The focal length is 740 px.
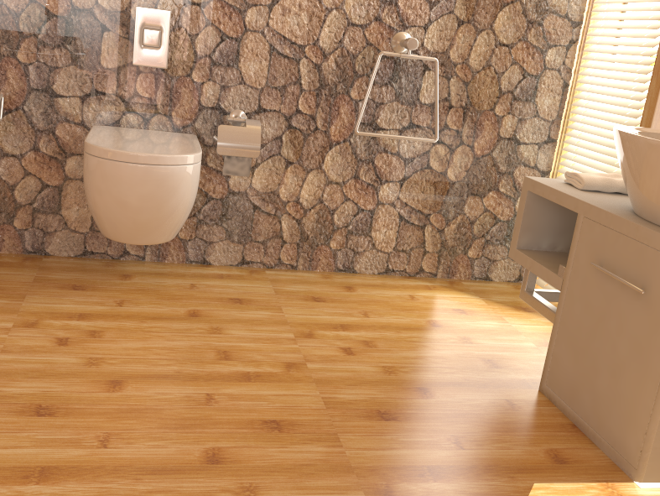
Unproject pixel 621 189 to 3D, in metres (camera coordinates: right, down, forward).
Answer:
(0.85, -0.17, 2.21)

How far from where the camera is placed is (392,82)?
9.26 feet

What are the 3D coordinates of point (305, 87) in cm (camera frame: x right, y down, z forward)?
(-9, -60, 275)

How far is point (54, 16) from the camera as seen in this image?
249cm

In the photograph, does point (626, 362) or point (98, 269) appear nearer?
point (626, 362)

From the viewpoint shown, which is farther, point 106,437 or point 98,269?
point 98,269

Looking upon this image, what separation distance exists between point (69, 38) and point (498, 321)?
1815 millimetres

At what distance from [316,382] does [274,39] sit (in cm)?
130

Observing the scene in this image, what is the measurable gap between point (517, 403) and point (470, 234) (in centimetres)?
111

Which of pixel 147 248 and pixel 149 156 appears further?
pixel 147 248

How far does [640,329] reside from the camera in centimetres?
178

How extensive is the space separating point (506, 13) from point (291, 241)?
120 centimetres

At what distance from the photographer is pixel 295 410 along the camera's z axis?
1.87 m

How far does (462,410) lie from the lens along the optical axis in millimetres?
2002

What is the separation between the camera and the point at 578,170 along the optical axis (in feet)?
9.61

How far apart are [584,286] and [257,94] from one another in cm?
136

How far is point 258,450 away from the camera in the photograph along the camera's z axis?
167 centimetres

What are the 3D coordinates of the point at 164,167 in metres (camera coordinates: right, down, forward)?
(-0.50, -0.24, 2.23)

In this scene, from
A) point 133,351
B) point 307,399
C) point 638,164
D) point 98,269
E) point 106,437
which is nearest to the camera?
point 106,437

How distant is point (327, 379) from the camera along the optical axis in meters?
2.07

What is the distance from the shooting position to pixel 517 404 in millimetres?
2087

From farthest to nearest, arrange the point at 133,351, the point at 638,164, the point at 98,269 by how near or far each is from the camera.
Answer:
the point at 98,269 > the point at 133,351 > the point at 638,164

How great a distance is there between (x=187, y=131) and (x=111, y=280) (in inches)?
23.8
